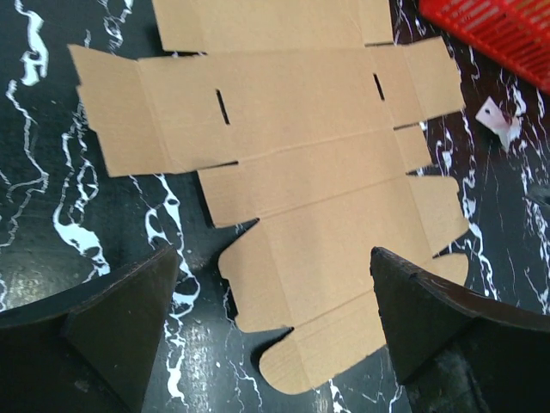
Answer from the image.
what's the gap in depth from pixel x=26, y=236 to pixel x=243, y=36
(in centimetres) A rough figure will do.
Relative to the camera, pixel x=243, y=36 is deeper than pixel x=26, y=236 by 9 centimeters.
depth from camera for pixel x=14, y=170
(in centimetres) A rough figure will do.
As far as I can tell, pixel x=14, y=170 is 21 centimeters from the camera.
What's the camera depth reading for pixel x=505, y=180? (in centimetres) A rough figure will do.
The z-distance from the camera to pixel x=505, y=180 is 42 centimeters.
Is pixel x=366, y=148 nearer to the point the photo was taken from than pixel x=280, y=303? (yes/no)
no
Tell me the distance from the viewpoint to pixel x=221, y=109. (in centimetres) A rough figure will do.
The camera depth at pixel x=221, y=109 is 27 centimeters.
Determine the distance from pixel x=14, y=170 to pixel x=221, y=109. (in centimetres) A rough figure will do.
From pixel x=14, y=170 to pixel x=221, y=109 it is 15 centimeters.
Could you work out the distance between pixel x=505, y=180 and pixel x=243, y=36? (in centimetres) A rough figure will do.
The 3D distance between pixel x=505, y=180 and pixel x=243, y=36 comes to 36 centimeters.
